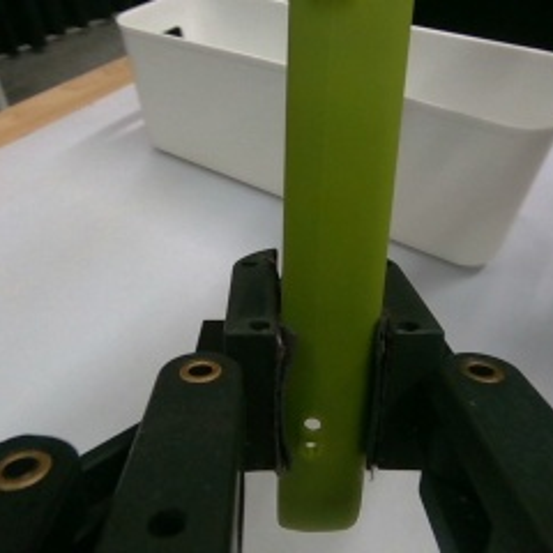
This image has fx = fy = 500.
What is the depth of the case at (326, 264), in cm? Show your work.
Physical size ≈ 1.6 cm
Edges: (284, 262), (385, 267)
Size in the image = √((385 − 284)² + (267 − 262)²) = 101 px
Distance = focal length × physical size ÷ size in the image = 500 × 1.6 ÷ 101 = 7.9 cm
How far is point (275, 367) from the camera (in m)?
0.080
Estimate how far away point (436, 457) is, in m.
0.076
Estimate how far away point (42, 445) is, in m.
0.061
